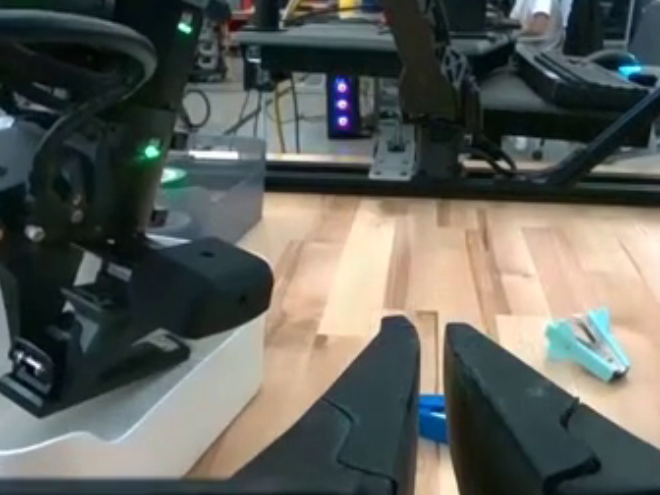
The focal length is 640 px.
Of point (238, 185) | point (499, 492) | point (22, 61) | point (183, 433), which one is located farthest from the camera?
point (238, 185)

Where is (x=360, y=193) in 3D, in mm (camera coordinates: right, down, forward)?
(37, -63, 745)

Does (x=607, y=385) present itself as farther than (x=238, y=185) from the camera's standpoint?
No

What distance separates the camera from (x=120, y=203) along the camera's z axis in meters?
0.273

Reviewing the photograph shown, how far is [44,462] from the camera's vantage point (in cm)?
24.3

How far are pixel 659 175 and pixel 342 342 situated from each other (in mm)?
497

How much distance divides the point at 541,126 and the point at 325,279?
15.08 inches

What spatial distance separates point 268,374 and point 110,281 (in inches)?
6.64

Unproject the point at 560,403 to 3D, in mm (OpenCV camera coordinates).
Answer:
(27, 18, 73)

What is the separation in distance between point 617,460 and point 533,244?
570mm

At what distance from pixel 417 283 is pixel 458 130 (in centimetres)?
26.3

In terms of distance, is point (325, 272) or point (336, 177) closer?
point (325, 272)

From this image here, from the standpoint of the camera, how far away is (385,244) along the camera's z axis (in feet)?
2.001

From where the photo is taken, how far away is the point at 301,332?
0.474 m

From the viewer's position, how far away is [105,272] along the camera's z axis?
0.931 feet

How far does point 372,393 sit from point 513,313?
0.436 m

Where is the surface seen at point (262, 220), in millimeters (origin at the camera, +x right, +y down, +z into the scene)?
(-69, -28, 668)

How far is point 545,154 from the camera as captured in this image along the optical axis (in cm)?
79.5

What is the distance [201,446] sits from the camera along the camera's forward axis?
0.341 m

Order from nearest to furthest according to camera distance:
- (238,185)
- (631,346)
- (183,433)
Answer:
(183,433) < (631,346) < (238,185)

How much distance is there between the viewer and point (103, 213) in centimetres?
27.0

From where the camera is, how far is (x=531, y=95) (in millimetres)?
784

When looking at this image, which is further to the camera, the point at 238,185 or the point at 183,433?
the point at 238,185
